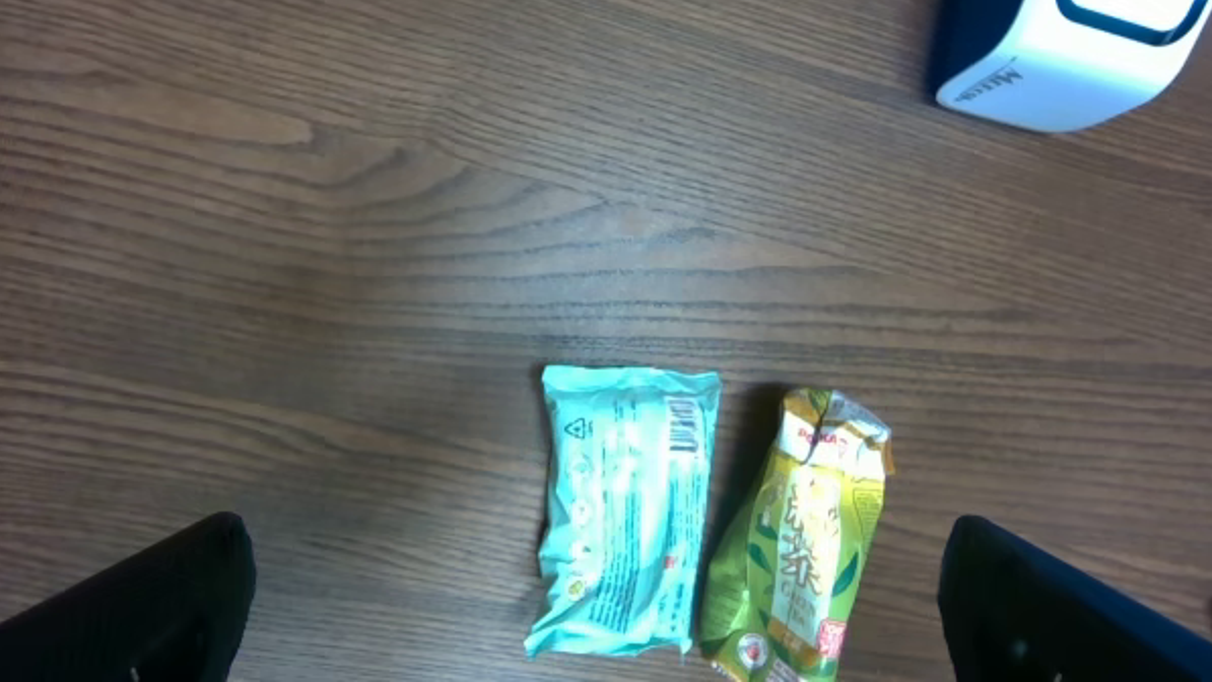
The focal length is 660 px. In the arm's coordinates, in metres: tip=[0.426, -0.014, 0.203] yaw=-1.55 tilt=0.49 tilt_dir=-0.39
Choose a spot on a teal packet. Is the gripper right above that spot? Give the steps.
Teal packet: pixel (632, 415)
Where the gripper would land: (492, 386)
Gap right in the picture ≈ 0.060 m
Gap up in the picture ≈ -0.011 m
Picture right, in the arm's axes = (cos(yaw), sin(yaw)) = (cos(-1.55), sin(-1.55)) = (0.021, -1.000)
Picture up, in the arm's axes = (-sin(yaw), cos(yaw)) = (1.000, 0.021)
Move = gap right * picture right + gap up * picture up = 0.060 * (0.021, -1.000) + (-0.011) * (1.000, 0.021) = (-0.010, -0.060) m
New position = tip + move = (0.426, -0.014) + (-0.010, -0.060) = (0.416, -0.074) m
Distance to move = sqrt((-0.010)^2 + (-0.060)^2) = 0.061 m
Lined up (within 0.02 m)? 0.061 >= 0.02, so no
